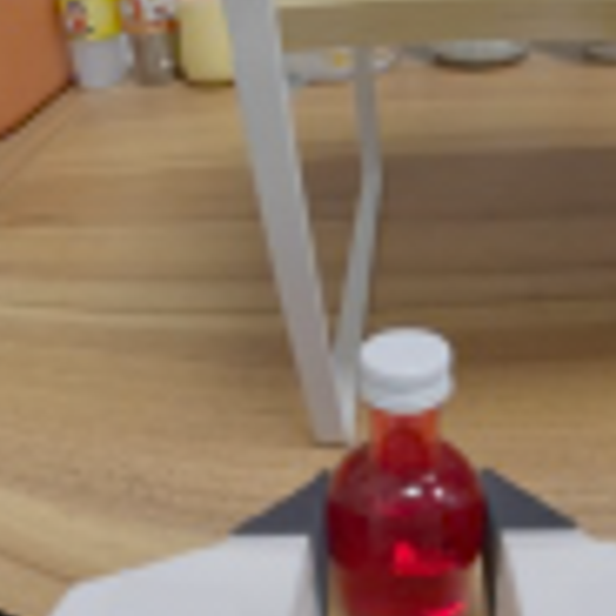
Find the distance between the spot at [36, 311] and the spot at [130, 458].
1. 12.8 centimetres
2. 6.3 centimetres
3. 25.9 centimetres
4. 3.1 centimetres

1. 12.8 centimetres

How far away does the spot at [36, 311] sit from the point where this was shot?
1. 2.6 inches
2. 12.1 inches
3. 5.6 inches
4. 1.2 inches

2. 12.1 inches

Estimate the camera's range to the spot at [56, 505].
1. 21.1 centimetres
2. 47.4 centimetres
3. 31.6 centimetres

1. 21.1 centimetres

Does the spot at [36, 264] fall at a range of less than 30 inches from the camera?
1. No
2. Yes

2. Yes

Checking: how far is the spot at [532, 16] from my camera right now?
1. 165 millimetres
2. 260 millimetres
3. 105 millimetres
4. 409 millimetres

3. 105 millimetres

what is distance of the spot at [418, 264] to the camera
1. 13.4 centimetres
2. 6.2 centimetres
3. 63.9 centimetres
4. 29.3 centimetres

4. 29.3 centimetres

